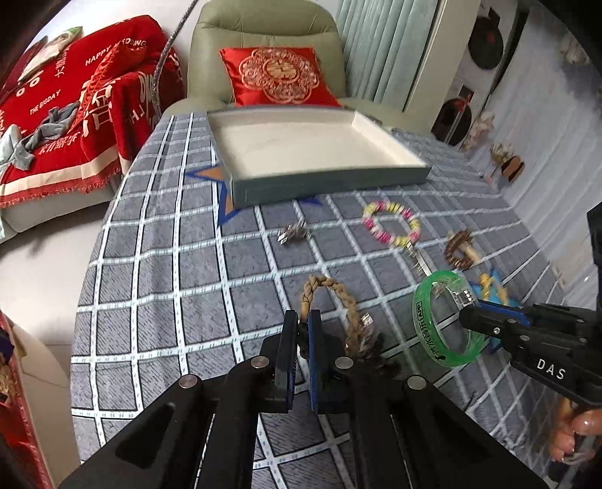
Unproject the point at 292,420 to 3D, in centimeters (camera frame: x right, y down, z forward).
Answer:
(-0.7, 10.0, 11.7)

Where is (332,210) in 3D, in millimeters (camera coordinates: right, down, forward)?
(30, -49, 235)

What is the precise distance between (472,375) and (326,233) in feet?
0.638

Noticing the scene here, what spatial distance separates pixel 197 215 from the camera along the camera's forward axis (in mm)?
201

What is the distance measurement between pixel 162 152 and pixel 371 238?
29.4 cm

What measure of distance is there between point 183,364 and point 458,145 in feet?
7.614

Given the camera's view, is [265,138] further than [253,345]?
Yes

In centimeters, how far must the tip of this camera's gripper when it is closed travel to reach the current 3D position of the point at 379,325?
7.0

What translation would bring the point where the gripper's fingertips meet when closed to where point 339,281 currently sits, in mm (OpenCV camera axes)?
(29, -15, 54)

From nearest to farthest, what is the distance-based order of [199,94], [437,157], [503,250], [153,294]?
[153,294] → [503,250] → [437,157] → [199,94]

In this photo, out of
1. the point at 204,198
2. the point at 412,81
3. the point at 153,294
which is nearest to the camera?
the point at 153,294

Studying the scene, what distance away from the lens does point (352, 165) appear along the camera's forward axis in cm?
29.6

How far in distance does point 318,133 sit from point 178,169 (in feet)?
0.762

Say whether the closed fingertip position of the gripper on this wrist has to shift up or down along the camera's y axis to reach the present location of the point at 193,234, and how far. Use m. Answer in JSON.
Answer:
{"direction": "up", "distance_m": 0.055}

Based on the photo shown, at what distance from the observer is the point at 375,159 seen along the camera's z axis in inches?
12.91

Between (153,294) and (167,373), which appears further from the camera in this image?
(153,294)

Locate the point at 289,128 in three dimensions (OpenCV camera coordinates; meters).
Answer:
(-0.023, -0.214, 0.343)

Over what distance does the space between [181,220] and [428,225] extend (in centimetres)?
27.5

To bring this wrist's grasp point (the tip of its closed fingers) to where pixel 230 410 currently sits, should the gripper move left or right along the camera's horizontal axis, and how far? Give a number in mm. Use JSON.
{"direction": "left", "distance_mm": 21}

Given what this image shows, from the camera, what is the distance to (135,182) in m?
0.209

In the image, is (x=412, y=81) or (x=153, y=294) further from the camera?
(x=412, y=81)

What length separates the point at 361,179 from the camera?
25.0 cm

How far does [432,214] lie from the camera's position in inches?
10.74

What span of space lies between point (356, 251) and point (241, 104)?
28.83 inches

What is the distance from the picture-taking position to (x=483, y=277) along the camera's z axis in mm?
215

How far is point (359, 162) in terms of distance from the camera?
0.308 meters

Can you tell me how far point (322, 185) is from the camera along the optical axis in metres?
0.232
